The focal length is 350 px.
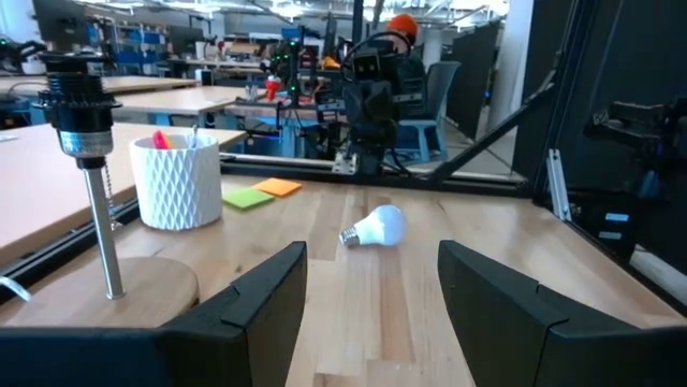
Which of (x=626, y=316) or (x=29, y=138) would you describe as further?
(x=29, y=138)

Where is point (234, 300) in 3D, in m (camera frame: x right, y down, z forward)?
(-0.021, 0.020, 0.067)

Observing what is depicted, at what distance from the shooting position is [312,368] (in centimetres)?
29.4

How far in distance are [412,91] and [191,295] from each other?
44.0 cm

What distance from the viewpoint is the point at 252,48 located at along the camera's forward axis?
4.87 metres

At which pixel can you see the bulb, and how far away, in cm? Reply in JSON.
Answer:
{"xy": [381, 227], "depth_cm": 48.4}

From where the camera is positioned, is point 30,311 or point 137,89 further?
point 137,89

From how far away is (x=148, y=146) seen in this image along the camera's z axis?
0.52 m

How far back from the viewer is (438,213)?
2.094 feet

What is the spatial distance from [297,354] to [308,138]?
2306 mm

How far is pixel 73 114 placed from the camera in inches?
9.51

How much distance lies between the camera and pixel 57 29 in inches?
137.29

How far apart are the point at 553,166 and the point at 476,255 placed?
0.72 meters

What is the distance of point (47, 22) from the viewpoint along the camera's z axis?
3399 millimetres

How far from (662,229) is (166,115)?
2.44m

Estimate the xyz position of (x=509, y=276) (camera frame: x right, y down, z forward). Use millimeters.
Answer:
(37, 18, 79)

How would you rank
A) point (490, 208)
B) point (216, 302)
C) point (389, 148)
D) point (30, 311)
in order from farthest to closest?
1. point (389, 148)
2. point (490, 208)
3. point (30, 311)
4. point (216, 302)

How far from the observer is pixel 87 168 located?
0.27 meters
